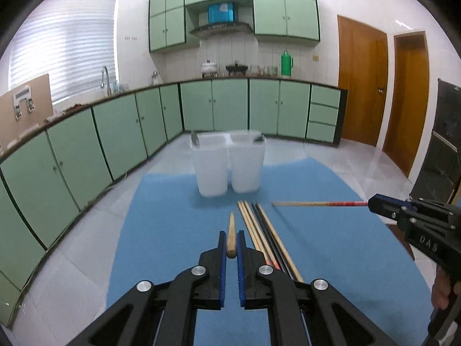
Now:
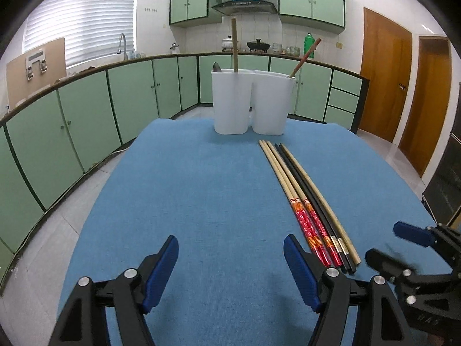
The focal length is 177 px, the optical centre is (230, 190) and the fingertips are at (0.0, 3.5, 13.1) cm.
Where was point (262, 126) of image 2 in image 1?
[240, 185]
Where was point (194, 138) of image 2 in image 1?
[181, 202]
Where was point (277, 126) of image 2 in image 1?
[253, 183]
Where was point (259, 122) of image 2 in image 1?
[237, 182]
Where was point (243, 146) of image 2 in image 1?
[223, 209]
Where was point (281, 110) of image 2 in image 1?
[256, 171]
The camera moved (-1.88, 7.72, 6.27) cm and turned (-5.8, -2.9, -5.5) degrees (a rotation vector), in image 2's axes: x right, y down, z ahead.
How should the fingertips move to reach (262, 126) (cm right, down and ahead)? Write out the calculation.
Match in image 1: (240, 185)
Lens distortion: too large to triangulate
Depth ~ 32.1 cm
Right of the camera ~ 6.0 cm
Down from the camera ~ -12.2 cm
Offset = (right, down, depth) - fingertips = (6.0, -12.2, 32.1) - (0.0, 3.5, 13.1) = (6.0, -15.7, 19.0) cm
Between the fingers? no
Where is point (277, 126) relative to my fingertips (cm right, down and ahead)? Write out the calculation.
Match in image 1: (253, 183)
Lens distortion: too large to triangulate
Depth ~ 31.9 cm
Right of the camera ~ 9.0 cm
Down from the camera ~ -12.3 cm
Offset = (right, down, depth) - fingertips = (9.0, -12.3, 31.9) - (0.0, 3.5, 13.1) = (9.0, -15.8, 18.8) cm
Between the fingers? no
